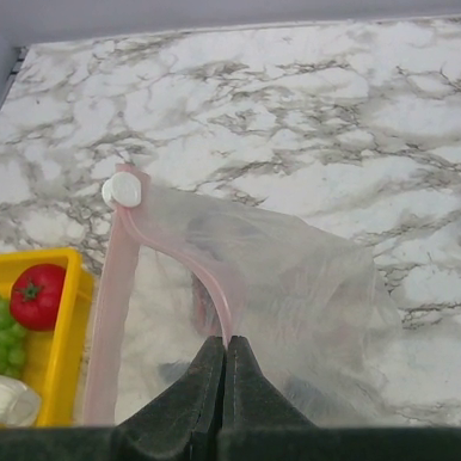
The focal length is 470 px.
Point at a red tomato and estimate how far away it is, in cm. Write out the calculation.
Location: (36, 292)
Edge pixels: (29, 328), (42, 264)
Size in the image = √((42 − 29)² + (328 − 264)²) = 65 px
True size ≈ 7.8 cm
Distance from the camera = focal length × true size ÷ size in the image = 470 × 7.8 ÷ 65 = 56.4 cm
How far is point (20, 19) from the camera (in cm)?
80.0
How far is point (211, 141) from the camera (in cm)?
63.4
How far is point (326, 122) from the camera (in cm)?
59.3
